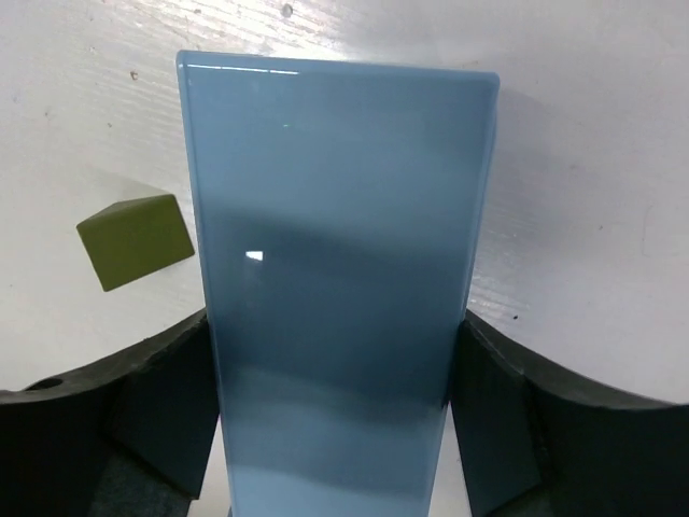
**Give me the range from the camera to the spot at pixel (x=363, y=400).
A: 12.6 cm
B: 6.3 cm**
A: 12.6 cm

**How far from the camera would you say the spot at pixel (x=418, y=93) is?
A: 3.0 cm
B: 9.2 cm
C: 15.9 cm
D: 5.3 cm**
B: 9.2 cm

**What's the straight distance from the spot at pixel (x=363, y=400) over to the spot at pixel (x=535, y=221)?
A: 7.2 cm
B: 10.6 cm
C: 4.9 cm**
B: 10.6 cm

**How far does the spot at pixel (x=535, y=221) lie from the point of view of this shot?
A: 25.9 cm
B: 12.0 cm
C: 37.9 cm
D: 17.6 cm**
D: 17.6 cm

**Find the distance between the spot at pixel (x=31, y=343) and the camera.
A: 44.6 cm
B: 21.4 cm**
B: 21.4 cm

